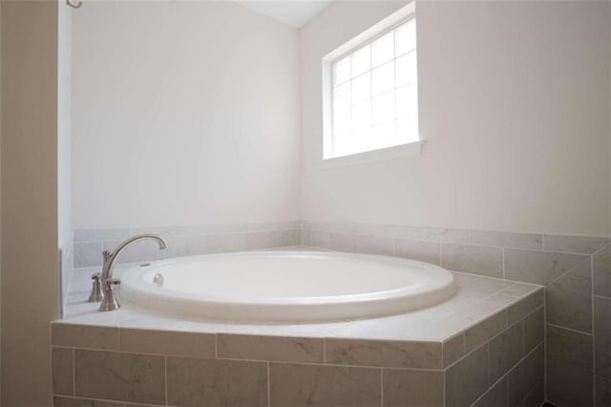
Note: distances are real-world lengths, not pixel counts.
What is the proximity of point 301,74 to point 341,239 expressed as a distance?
162 centimetres

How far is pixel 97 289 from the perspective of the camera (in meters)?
1.34

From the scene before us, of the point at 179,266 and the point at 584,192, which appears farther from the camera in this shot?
the point at 179,266

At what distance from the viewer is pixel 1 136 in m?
1.07

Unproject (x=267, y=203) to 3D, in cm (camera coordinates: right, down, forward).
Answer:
(-33, 0, 282)

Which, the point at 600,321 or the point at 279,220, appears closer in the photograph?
the point at 600,321

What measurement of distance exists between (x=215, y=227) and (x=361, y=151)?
1304 mm

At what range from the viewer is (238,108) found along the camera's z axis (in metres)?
2.66

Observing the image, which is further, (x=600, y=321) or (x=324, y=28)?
(x=324, y=28)

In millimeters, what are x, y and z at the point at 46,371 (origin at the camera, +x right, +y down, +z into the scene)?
(-857, 554, 1062)

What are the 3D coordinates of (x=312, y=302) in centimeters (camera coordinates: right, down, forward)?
(2, 33, 108)

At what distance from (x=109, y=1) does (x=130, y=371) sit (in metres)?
2.27

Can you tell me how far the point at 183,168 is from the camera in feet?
7.82

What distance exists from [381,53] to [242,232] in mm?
1763

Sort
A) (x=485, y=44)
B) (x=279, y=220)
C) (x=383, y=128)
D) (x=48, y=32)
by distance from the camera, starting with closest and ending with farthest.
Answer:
(x=48, y=32) < (x=485, y=44) < (x=383, y=128) < (x=279, y=220)

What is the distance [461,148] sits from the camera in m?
1.78

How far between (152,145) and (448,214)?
2.01 metres

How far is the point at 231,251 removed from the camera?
2.57 m

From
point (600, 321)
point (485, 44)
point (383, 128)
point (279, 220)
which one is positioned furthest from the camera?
point (279, 220)

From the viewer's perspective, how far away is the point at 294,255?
2256 mm

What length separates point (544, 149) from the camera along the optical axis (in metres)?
1.46

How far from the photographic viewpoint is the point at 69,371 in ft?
3.45

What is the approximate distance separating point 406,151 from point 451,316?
121cm
